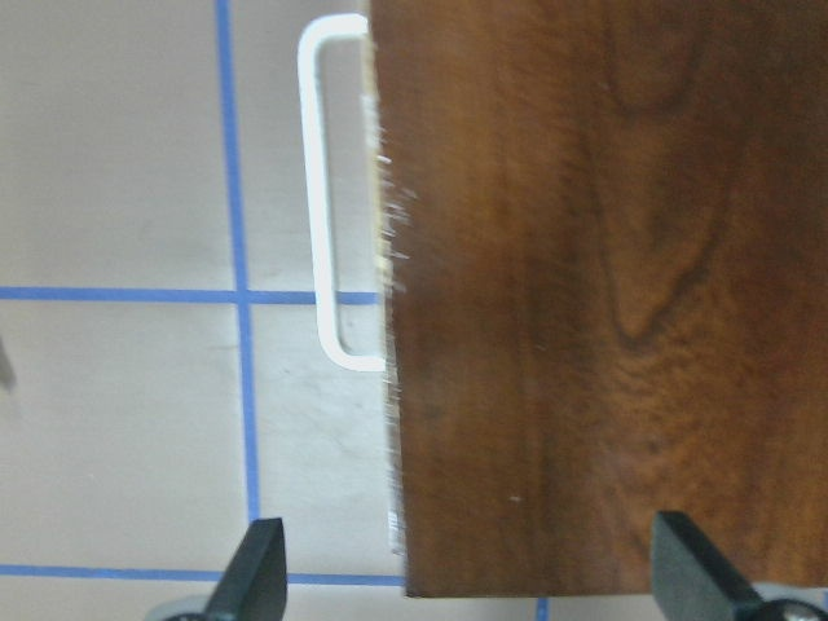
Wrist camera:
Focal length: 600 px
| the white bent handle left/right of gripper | left |
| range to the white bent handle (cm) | 41.8 |
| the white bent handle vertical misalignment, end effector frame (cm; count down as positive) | -22.5 |
